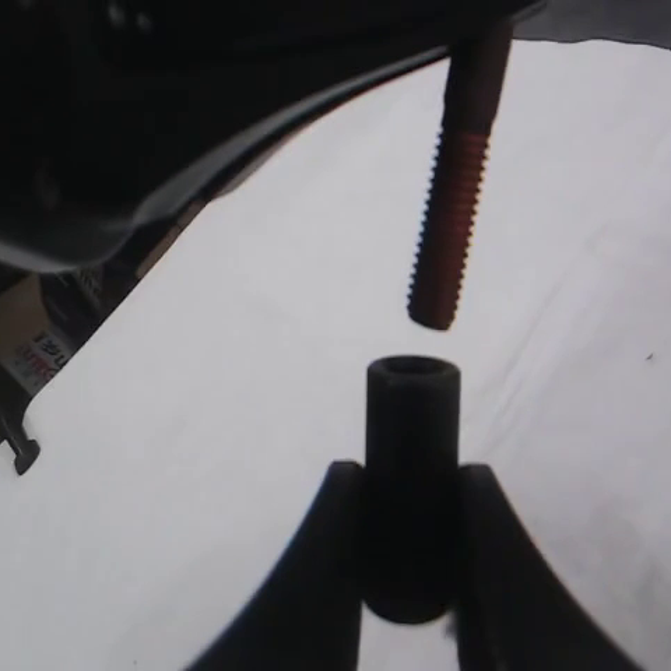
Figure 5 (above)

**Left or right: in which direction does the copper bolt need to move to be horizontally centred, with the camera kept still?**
left

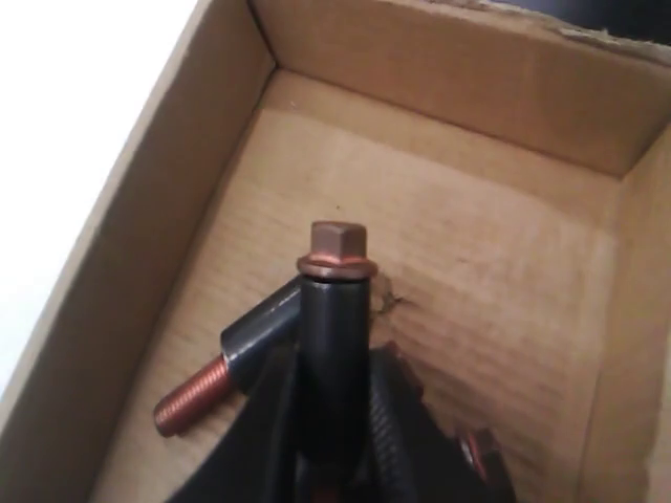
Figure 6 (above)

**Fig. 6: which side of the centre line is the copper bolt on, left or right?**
left

